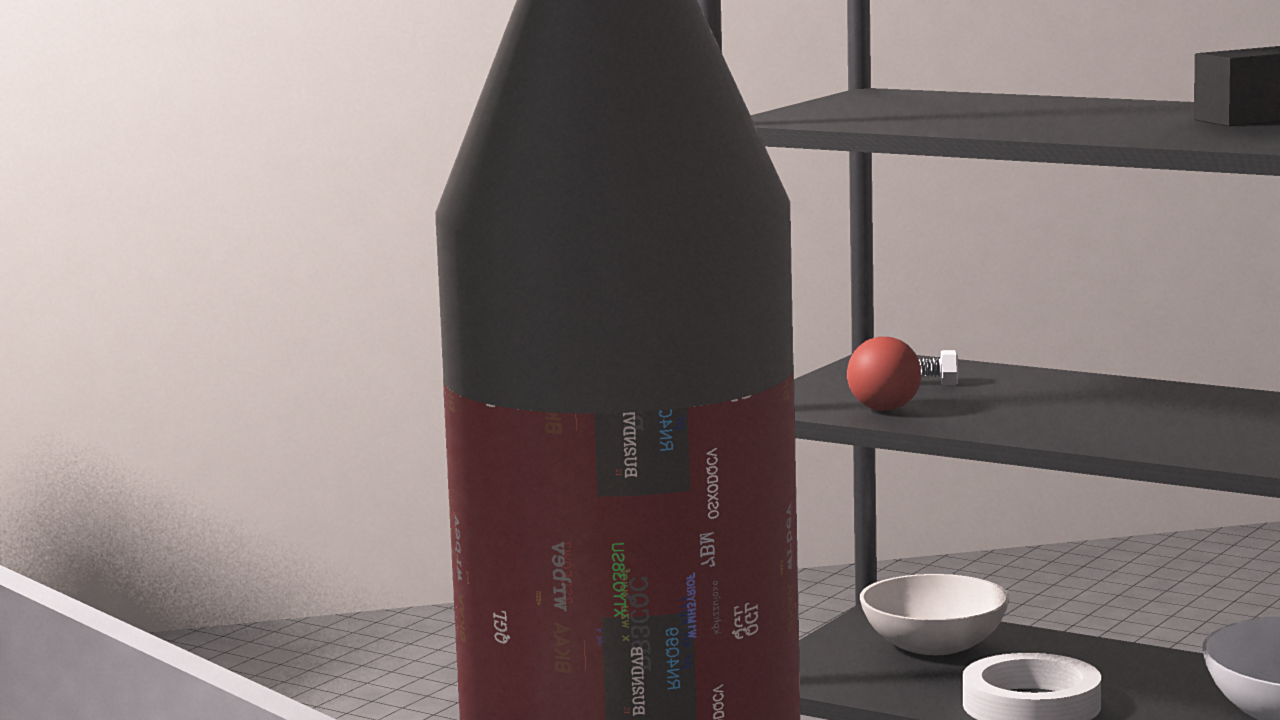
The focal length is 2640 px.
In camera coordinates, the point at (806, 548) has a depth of three hundred eighty-eight centimetres.
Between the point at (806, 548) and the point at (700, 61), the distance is three hundred thirty-seven centimetres.
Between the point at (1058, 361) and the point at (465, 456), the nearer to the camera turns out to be the point at (465, 456).
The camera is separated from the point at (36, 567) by three hundred sixty-four centimetres.
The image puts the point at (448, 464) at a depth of fifty-seven centimetres.
